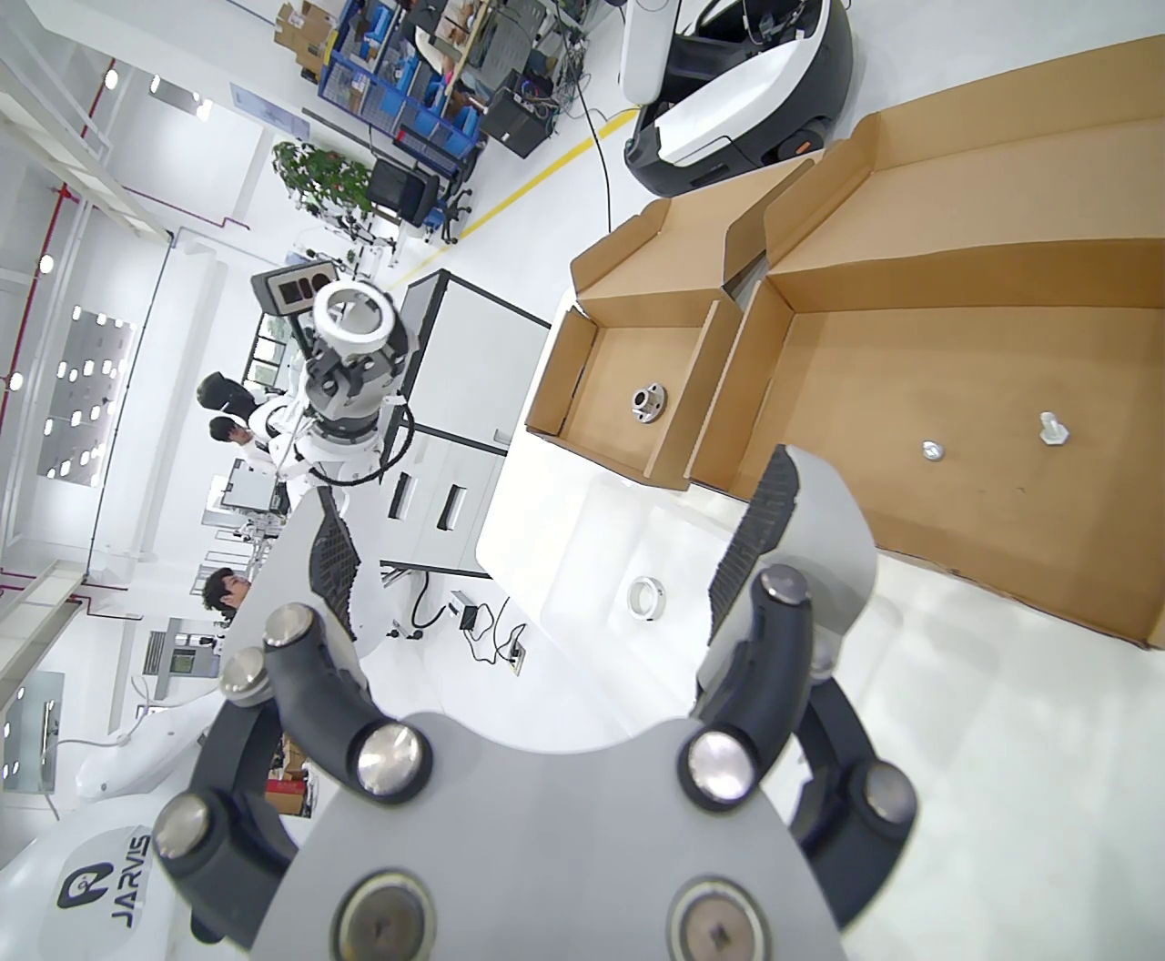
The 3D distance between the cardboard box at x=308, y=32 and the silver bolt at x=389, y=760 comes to 218.4 inches.
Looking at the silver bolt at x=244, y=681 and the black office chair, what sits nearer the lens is the silver bolt.
